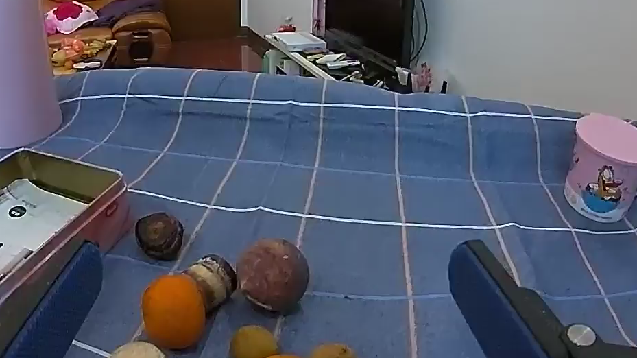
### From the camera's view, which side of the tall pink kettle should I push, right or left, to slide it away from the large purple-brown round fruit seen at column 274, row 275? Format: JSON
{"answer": "right"}

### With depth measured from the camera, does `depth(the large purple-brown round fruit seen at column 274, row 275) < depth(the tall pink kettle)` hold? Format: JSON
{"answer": "yes"}

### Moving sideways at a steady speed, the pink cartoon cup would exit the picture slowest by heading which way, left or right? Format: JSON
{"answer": "left"}

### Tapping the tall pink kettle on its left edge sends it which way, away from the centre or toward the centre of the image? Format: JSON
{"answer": "toward the centre"}

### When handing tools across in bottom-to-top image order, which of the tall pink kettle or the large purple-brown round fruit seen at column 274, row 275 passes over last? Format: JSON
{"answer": "the tall pink kettle"}

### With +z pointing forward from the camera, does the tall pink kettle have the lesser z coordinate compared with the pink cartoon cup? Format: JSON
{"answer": "no"}

